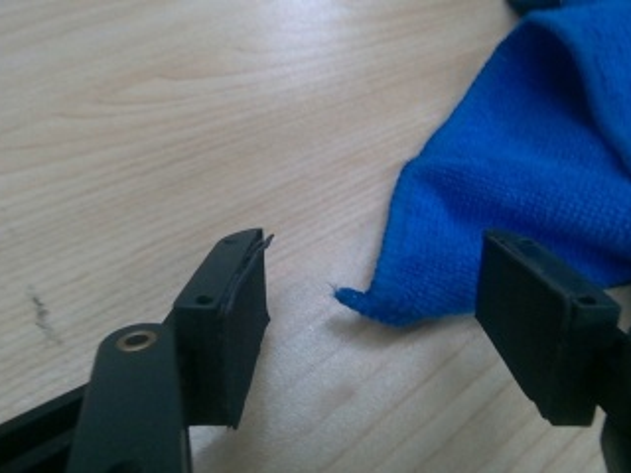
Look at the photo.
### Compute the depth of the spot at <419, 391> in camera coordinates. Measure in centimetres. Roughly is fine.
Somewhere near 11 centimetres.

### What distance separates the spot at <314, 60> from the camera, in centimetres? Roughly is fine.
16 centimetres from the camera.

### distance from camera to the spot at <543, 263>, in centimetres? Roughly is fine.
Maybe 8 centimetres.

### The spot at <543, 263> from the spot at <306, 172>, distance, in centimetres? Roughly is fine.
I'd say 8 centimetres.

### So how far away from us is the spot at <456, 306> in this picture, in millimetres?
Estimated at 109 millimetres.

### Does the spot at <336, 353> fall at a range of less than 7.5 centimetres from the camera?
No.

